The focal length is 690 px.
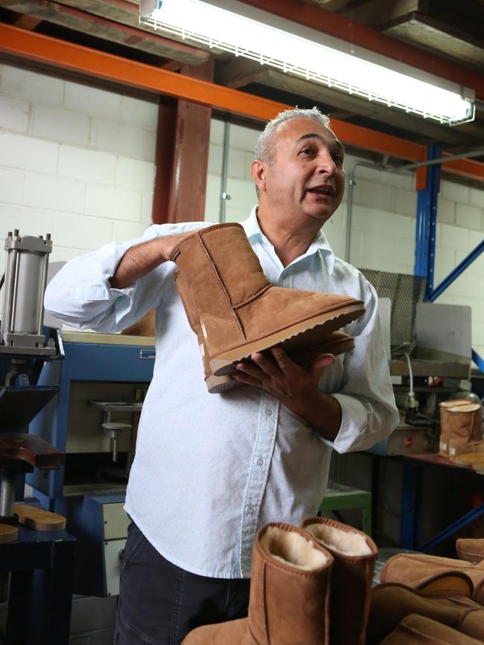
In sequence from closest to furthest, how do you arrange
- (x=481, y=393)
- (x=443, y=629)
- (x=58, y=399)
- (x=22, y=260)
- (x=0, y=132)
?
(x=443, y=629), (x=22, y=260), (x=58, y=399), (x=0, y=132), (x=481, y=393)

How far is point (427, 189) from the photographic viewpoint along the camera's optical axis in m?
4.83

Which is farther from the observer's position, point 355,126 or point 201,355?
point 355,126

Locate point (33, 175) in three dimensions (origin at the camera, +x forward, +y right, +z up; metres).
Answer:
(3.42, -1.04, 0.74)

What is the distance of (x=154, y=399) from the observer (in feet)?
4.18

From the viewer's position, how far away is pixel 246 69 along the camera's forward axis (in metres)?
3.74

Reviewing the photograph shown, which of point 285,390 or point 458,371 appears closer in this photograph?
point 285,390

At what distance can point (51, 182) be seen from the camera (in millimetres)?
3469

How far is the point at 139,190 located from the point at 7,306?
183 centimetres

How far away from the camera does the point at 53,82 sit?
11.4ft

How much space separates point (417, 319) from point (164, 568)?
10.8 feet

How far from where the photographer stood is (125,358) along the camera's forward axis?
103 inches

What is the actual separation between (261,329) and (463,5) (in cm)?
307

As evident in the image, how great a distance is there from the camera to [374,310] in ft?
4.42

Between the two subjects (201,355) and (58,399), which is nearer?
(201,355)

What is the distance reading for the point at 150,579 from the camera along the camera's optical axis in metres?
1.18

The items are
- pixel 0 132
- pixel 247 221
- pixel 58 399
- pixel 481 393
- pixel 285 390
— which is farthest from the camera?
pixel 481 393

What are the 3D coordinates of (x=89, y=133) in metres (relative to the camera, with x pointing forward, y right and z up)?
(3.60, -0.80, 0.99)

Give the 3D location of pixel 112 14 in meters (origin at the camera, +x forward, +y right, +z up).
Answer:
(3.11, -0.59, 1.40)

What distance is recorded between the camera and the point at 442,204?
517cm

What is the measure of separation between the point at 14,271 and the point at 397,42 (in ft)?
8.06

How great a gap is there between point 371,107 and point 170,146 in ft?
4.25

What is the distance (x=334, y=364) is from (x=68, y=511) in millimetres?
1742
